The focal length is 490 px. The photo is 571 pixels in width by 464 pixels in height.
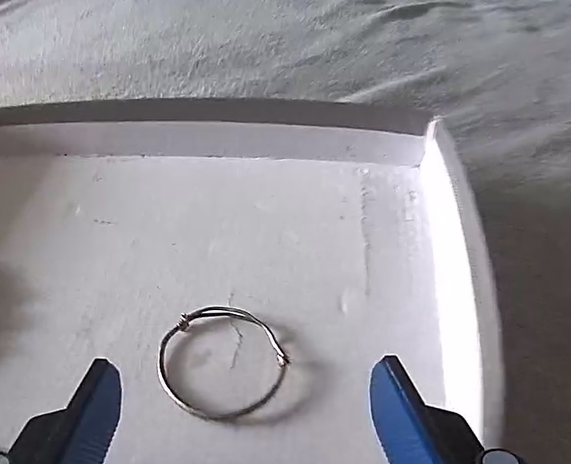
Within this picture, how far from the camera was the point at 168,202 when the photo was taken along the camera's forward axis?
246 millimetres

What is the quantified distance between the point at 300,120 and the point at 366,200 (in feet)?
0.174

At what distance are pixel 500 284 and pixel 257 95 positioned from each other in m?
0.203

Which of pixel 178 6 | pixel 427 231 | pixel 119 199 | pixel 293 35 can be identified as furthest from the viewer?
pixel 178 6

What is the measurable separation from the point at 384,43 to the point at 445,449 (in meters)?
0.367

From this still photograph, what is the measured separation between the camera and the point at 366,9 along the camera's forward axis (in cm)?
44.1

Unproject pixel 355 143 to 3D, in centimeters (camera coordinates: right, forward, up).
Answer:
(3.7, 25.4, 4.6)

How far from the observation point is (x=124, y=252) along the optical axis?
0.222 m

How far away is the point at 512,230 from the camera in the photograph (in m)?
0.238

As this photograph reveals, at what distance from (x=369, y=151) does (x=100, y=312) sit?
0.155m

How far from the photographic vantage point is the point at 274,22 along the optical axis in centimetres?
41.1

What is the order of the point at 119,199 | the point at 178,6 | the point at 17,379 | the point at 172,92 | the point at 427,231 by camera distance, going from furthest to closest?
the point at 178,6, the point at 172,92, the point at 119,199, the point at 427,231, the point at 17,379

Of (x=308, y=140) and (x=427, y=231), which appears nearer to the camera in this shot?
(x=427, y=231)

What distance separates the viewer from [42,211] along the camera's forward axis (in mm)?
243

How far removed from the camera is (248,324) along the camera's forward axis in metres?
0.194

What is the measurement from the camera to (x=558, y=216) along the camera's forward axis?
0.805ft

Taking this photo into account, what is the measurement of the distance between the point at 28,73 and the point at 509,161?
0.380 metres

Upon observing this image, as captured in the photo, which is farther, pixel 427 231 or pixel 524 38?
pixel 524 38

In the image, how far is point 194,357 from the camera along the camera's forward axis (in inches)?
7.20

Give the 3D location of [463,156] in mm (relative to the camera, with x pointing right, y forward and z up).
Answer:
(108, 283, 46)

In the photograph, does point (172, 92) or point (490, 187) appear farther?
point (172, 92)

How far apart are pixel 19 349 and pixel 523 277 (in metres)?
0.229

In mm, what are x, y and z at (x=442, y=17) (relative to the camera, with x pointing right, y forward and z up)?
(158, 440, 212)
